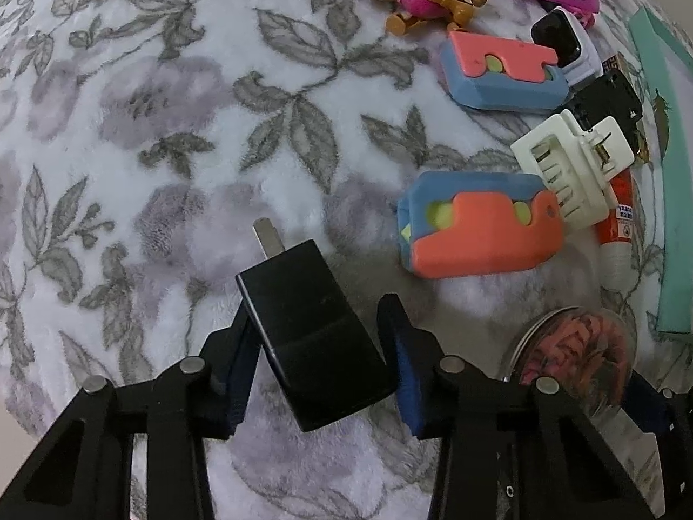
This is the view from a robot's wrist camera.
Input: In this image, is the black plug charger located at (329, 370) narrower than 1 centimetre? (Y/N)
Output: N
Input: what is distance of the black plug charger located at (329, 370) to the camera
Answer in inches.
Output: It's about 3.5 inches away.
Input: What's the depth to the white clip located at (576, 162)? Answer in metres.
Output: Around 0.107 metres.
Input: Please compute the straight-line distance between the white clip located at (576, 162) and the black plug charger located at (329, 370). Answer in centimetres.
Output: Approximately 12.5 centimetres.
